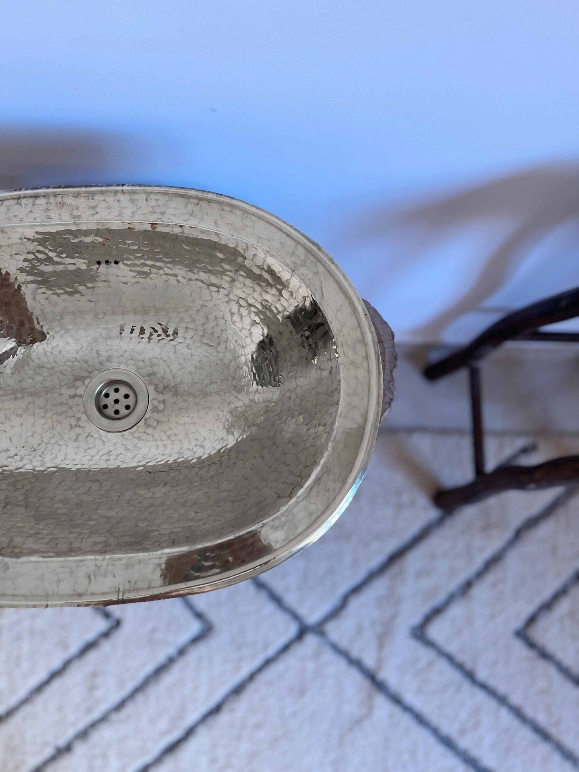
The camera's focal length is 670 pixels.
open gripper how much for the drain strainer near <115, 400>? Roughly is fine. Around 6 cm across.
What's the distance to the drain strainer near <115, 400> from the camera position? Roughly is fine. That's 64 cm.
